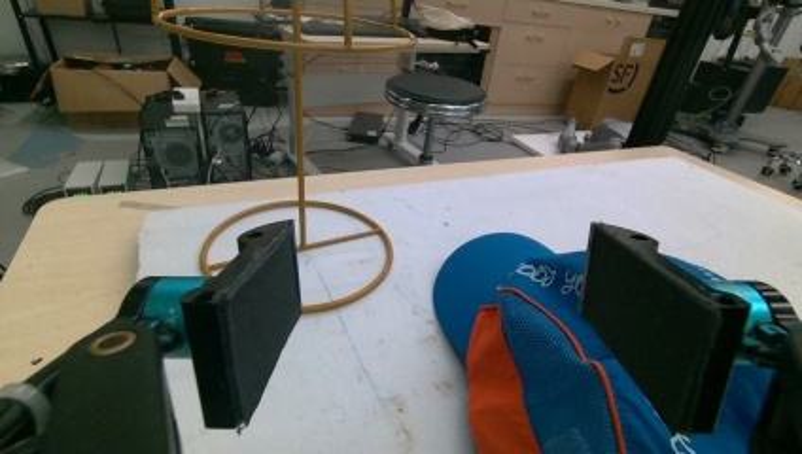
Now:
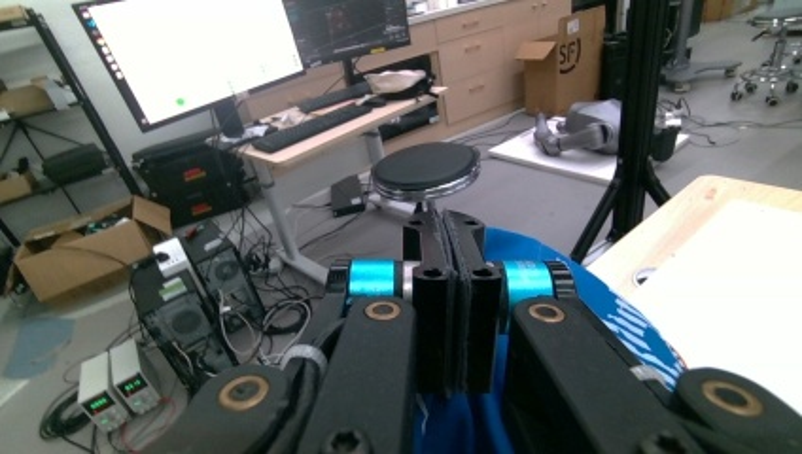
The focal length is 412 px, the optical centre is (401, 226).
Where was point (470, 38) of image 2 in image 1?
[535, 27]
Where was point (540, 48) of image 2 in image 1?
[598, 60]
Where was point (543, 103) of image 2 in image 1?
[582, 115]
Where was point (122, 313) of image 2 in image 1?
[127, 149]
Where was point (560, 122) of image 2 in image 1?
[589, 134]
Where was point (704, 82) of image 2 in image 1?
[745, 152]
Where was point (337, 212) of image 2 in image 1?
[351, 137]
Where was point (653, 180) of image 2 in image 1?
hidden
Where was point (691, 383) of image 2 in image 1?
on the gripper
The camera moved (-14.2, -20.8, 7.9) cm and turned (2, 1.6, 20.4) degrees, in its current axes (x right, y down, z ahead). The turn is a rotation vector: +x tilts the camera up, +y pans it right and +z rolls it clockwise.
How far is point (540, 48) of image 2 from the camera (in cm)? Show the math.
Match in image 1: (598, 60)
Lens distortion: small
Corrected for the turn = (598, 60) rotated by (-2, -1.6, -20.4) degrees = (516, 23)
Parallax in y = 23 − 48 = -25 px
Pixels from centre = 23 − 226 = -203 px
Depth = (focal length × move down − pixels from centre × move ahead) / parallax = (412 × (-20.8) − (-203) × 7.9) / (-25) = (-8569.6 − (-1603.7)) / (-25) = -6965.9 / (-25) = 278.6 cm
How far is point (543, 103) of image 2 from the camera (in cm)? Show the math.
Match in image 1: (582, 115)
Lens distortion: small
Corrected for the turn = (582, 115) rotated by (-2, -1.6, -20.4) degrees = (521, 78)
Parallax in y = 78 − 103 = -25 px
Pixels from centre = 78 − 226 = -148 px
Depth = (focal length × move down − pixels from centre × move ahead) / parallax = (412 × (-20.8) − (-148) × 7.9) / (-25) = (-8569.6 − (-1169.2)) / (-25) = -7400.4 / (-25) = 296.0 cm
